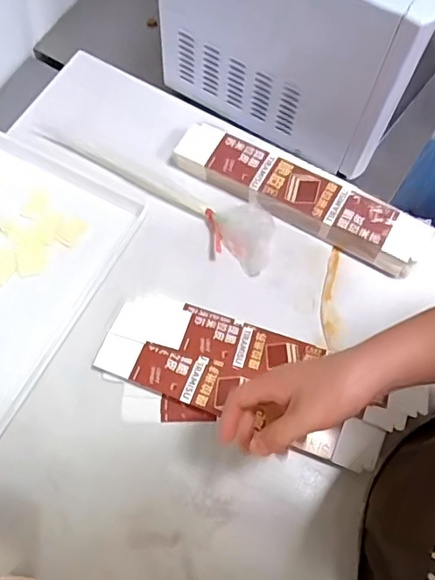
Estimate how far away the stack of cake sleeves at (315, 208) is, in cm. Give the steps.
Edges: (183, 135), (420, 256)
Physical size: about 35.4 cm
Size in pixels = sqrt((420 - 183)^2 + (256 - 135)^2) = 266 px
Focal length: about 510 px
Depth = focal length * physical size / size in pixels = 510 * 35.4 / 266 = 67.9 cm
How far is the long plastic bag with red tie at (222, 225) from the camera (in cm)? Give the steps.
Edges: (39, 133), (273, 233)
Physical size: about 34.3 cm
Size in pixels = sqrt((273 - 39)^2 + (233 - 133)^2) = 254 px
Depth = focal length * physical size / size in pixels = 510 * 34.3 / 254 = 68.9 cm
